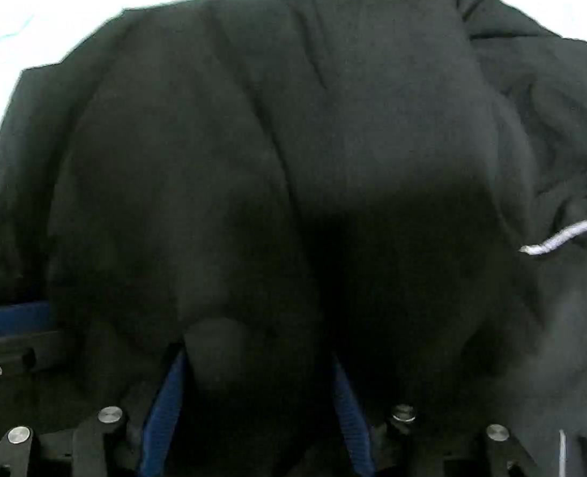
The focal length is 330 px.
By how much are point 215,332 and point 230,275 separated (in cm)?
2.2

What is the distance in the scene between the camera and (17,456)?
0.146 ft

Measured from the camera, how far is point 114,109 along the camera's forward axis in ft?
0.493

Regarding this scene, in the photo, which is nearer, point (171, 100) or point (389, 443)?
point (389, 443)

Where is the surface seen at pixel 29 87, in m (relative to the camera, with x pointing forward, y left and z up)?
(0.173, 0.196, 0.124)

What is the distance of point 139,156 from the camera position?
13.9cm

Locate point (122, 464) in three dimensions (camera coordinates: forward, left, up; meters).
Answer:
(0.057, 0.040, -0.053)

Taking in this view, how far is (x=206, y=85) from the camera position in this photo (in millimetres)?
142

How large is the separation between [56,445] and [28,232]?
6.27 inches

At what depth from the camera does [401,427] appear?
7.2 centimetres

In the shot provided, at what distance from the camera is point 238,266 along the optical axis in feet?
0.403

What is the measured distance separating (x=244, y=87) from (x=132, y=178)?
0.219 ft

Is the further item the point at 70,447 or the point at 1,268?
the point at 1,268

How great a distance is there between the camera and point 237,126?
5.36 inches

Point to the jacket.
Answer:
(317, 135)

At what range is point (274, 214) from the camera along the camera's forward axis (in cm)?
12.7

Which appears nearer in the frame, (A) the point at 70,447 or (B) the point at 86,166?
(A) the point at 70,447

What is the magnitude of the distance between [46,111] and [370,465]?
25.8 cm
